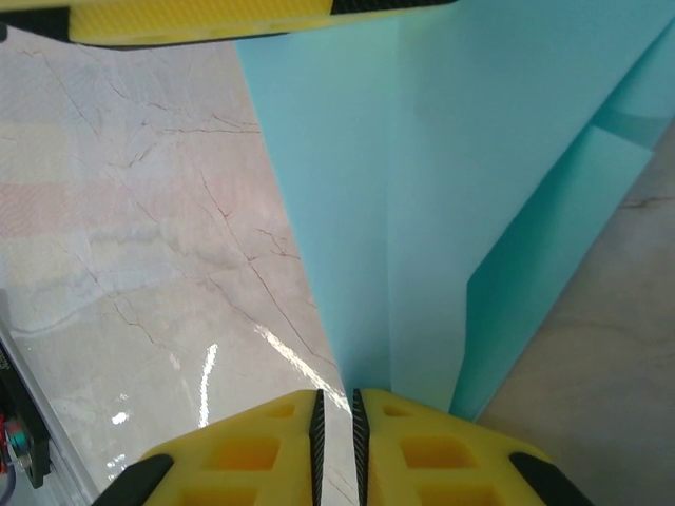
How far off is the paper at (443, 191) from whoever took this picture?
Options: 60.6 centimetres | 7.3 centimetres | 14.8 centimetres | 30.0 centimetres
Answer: 7.3 centimetres
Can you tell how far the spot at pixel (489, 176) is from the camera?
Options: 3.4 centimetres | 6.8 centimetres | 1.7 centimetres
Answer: 6.8 centimetres
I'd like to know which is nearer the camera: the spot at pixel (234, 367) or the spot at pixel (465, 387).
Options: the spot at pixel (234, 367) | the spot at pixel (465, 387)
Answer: the spot at pixel (465, 387)
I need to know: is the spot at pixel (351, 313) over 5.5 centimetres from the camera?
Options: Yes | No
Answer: Yes
